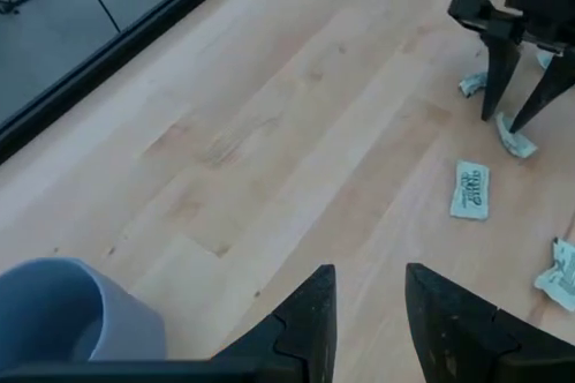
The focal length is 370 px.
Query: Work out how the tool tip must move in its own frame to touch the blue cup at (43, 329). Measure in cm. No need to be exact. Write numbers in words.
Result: Left: twenty-one centimetres; down: eleven centimetres; forward: eleven centimetres.
